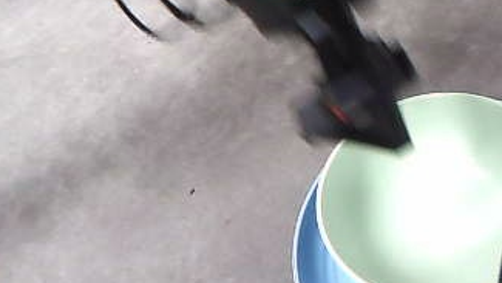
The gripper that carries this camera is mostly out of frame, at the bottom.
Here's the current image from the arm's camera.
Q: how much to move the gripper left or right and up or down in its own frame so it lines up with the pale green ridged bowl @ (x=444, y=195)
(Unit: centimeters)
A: 12.7 right / 14.4 down
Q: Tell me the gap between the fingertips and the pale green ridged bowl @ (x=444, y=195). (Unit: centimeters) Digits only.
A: 34.7
